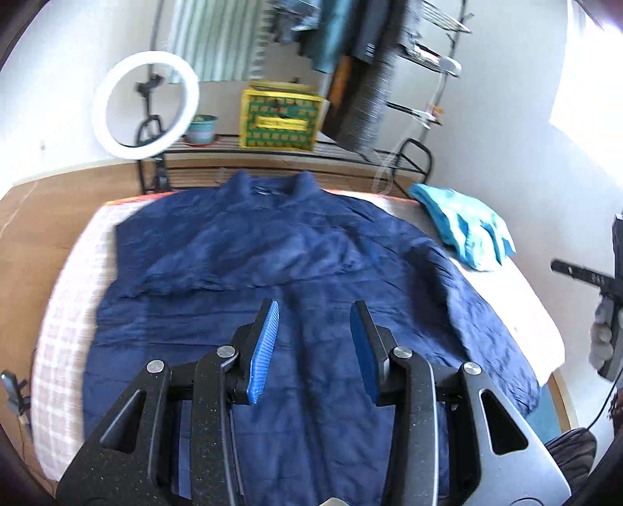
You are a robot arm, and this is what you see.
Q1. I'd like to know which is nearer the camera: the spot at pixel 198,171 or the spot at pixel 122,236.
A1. The spot at pixel 122,236

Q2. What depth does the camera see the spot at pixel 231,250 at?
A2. Roughly 0.380m

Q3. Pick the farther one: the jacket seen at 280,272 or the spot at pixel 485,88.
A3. The spot at pixel 485,88

